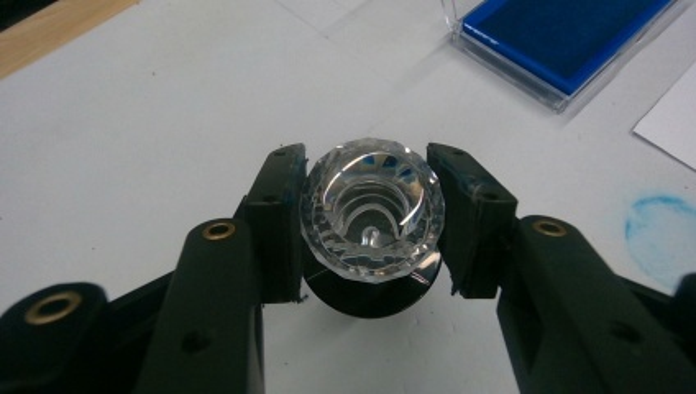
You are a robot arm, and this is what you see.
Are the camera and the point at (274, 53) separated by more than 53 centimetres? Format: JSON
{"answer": false}

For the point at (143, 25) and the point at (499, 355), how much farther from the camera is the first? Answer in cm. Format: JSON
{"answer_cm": 12.0}

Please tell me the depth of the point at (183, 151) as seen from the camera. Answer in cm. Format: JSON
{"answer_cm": 22.5}

